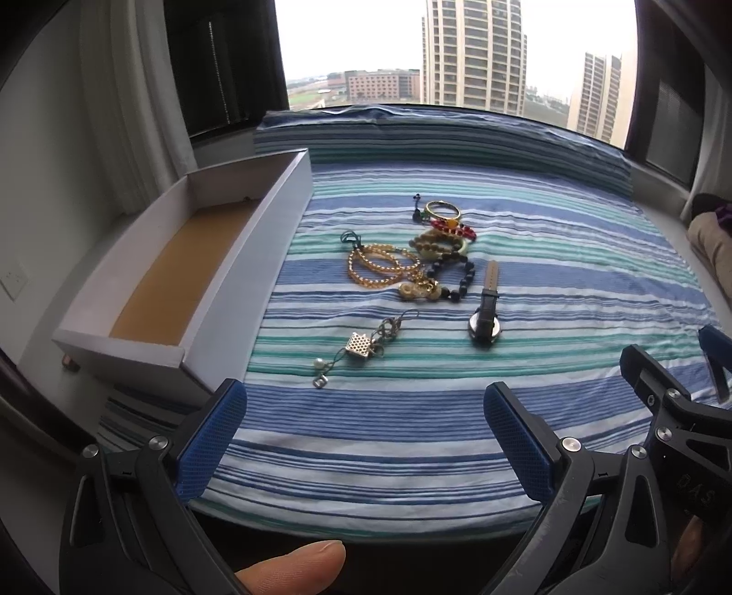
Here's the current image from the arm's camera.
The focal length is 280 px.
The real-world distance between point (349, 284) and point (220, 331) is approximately 18.1 cm.
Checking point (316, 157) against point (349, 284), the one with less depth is point (349, 284).
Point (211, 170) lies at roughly 51.3 cm from the camera.
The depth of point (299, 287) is 37.1 cm.
